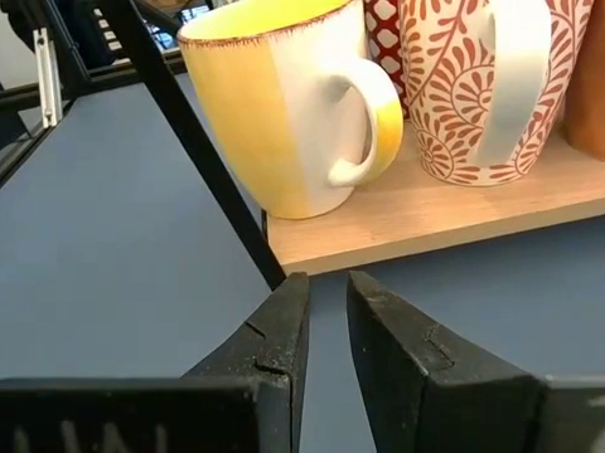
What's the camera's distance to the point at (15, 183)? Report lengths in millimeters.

Approximately 446 millimetres.

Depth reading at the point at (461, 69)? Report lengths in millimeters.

Approximately 179 millimetres.

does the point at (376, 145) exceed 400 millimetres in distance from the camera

No.

